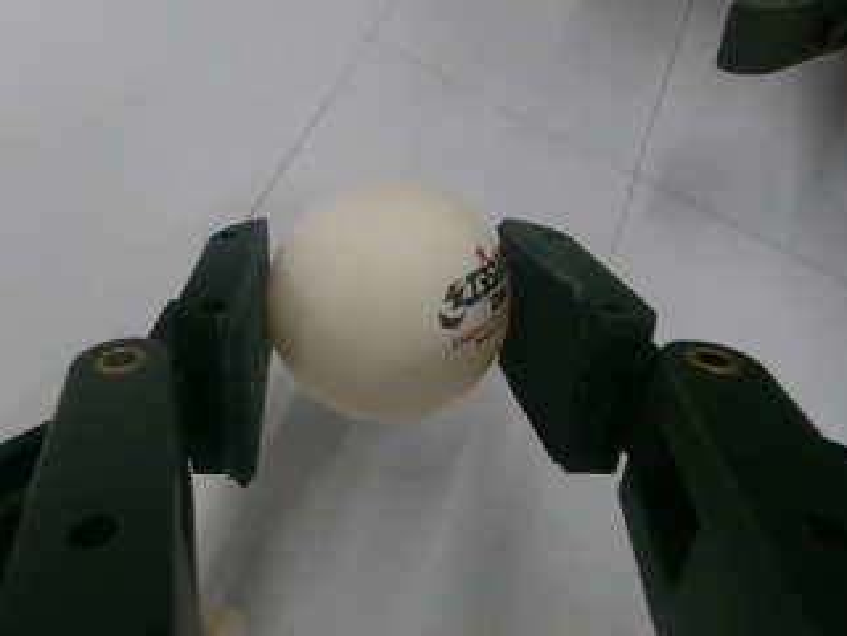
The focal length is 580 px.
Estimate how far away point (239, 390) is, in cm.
7.9
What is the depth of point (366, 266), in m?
0.07
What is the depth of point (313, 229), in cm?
8.1
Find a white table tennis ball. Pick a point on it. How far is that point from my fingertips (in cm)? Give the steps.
Where the fingertips would meet: pixel (371, 293), depth ≈ 10.8 cm
White table tennis ball: pixel (387, 303), depth ≈ 7.1 cm
Forward = object depth − fingertip depth = 7.1 − 10.8 = -3.7 cm
Right of the fingertips ≈ 0.0 cm
Down from the fingertips ≈ 0.3 cm
Distance = √(forward² + right² + down²) = √((-3.7)² + 0.0² + 0.3²) = 3.7 cm
